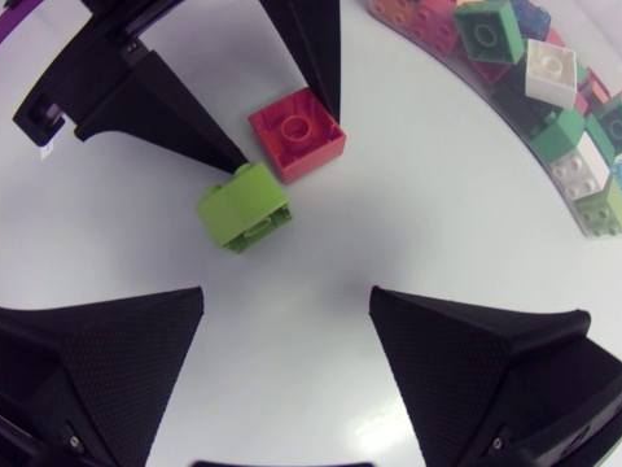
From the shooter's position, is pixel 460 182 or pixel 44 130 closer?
pixel 44 130

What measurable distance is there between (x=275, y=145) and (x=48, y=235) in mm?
160

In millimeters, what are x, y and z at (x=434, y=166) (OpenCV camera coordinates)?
(65, -34, 141)

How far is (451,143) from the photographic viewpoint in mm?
143

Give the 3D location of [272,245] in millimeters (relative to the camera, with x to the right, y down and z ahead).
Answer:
(-18, 6, 135)

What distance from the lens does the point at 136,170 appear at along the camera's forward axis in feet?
0.46

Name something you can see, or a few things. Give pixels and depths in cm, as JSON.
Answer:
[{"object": "lime green brick", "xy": [242, 206], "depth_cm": 10.6}]

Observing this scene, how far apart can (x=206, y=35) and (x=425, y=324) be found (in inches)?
8.03

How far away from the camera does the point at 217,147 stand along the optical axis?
0.11 metres

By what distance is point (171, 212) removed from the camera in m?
0.14

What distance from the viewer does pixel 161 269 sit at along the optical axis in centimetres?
13.3

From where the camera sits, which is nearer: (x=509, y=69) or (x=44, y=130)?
(x=44, y=130)

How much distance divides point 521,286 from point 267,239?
0.458 feet

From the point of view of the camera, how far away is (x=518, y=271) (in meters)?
0.13

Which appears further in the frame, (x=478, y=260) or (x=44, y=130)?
(x=478, y=260)

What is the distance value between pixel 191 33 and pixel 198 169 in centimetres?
11.0

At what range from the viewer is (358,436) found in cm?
12.0

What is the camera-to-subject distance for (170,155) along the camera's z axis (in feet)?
0.47
